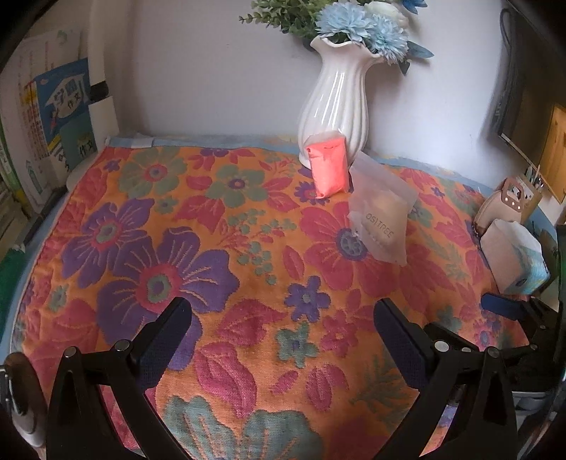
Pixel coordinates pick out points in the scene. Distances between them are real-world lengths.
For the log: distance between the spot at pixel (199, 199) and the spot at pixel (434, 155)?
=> 475mm
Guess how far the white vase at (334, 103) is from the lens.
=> 200mm
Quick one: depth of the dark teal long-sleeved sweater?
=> I'd need a view that shows the dark teal long-sleeved sweater, and this one doesn't.
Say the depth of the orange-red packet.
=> 204mm
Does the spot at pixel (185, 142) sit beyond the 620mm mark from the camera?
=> no
